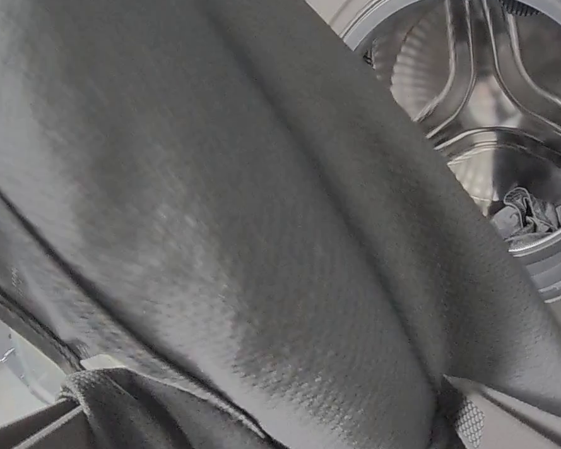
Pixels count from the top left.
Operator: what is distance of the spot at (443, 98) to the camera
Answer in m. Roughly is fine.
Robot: 0.50 metres
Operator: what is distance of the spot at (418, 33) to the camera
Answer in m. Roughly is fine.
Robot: 0.47 metres
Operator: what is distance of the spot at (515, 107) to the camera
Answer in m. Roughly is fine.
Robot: 0.44 metres
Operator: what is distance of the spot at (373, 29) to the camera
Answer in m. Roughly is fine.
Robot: 0.27 metres
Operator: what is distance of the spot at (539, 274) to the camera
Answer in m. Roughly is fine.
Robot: 0.27 metres
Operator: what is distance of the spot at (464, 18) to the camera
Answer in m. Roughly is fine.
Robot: 0.42 metres
